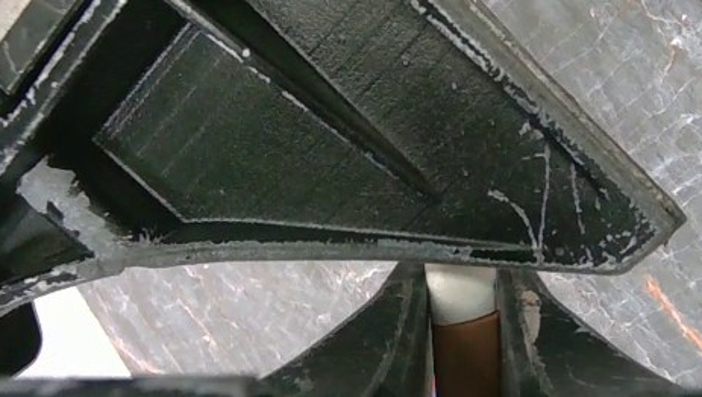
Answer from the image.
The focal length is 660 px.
- Estimate the camera's range to the spot at pixel column 247, row 2. (in centimetres)
- 9.4 cm
- Is the spot at pixel column 29, row 43 more in the foreground than the spot at pixel column 119, row 282? (yes/no)
- Yes
- How far away does the spot at pixel column 341, row 203 sit from the point where this was shot? (in centimetres)
- 10.2 cm
- Tell me the distance between the spot at pixel column 29, row 43 and the spot at pixel column 247, row 2. (in centimetres)
- 2.7 cm
- Range to the spot at pixel column 67, row 247? (in centimetres)
- 11.3 cm
